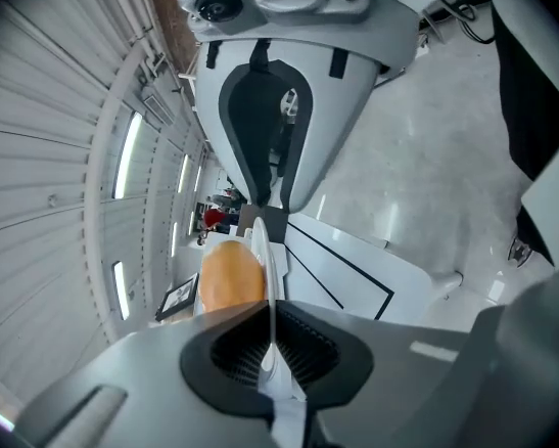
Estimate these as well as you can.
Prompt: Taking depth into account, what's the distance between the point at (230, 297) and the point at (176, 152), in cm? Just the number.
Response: 484.6

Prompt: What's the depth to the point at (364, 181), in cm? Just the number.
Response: 115.5

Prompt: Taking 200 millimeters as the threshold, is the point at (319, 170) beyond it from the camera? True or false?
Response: false

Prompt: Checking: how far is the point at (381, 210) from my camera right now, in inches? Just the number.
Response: 38.3

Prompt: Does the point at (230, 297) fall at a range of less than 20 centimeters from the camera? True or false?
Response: true

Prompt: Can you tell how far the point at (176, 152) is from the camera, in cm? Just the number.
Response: 353.7

